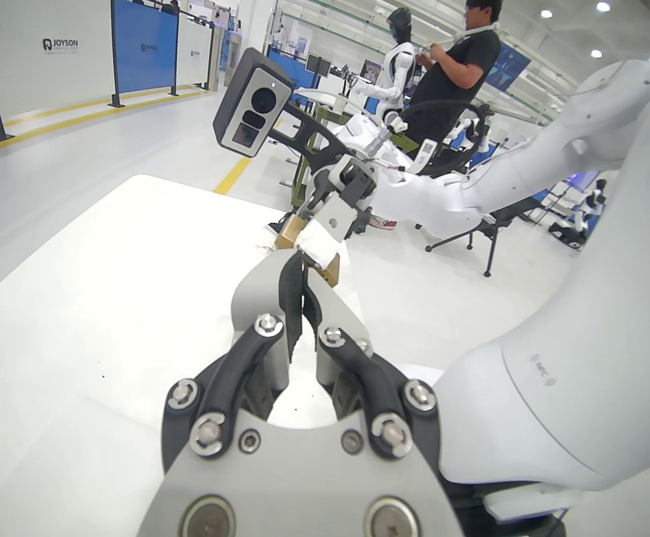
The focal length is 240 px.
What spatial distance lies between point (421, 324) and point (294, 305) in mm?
1616

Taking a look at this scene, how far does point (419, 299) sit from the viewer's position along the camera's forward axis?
1714mm

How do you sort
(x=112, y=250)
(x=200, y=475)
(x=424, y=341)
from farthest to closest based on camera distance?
1. (x=424, y=341)
2. (x=112, y=250)
3. (x=200, y=475)

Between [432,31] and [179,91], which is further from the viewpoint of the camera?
[432,31]

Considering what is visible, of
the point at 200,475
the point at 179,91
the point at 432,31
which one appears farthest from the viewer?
the point at 432,31

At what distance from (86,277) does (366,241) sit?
1945 millimetres

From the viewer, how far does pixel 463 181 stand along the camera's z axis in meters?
0.473

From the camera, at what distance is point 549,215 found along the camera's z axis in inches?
160.47

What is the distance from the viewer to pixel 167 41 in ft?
9.706

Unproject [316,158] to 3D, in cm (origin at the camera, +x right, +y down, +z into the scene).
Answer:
(0.9, -11.2, 24.1)

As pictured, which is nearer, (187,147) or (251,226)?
(251,226)

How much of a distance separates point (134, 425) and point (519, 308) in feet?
9.160

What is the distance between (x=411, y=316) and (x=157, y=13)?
4306mm

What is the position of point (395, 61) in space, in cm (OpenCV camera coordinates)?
(73.1, -173.7, 191.7)

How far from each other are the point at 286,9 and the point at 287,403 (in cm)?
651.2

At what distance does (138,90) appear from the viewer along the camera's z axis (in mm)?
2856

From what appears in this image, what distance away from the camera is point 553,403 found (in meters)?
0.248

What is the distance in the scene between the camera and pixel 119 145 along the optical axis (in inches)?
78.20

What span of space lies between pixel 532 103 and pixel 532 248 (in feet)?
10.517

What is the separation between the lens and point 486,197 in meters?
0.442

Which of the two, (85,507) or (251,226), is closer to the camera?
(85,507)

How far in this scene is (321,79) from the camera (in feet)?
13.586

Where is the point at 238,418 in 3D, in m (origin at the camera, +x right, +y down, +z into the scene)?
(-0.018, 0.038, 0.062)
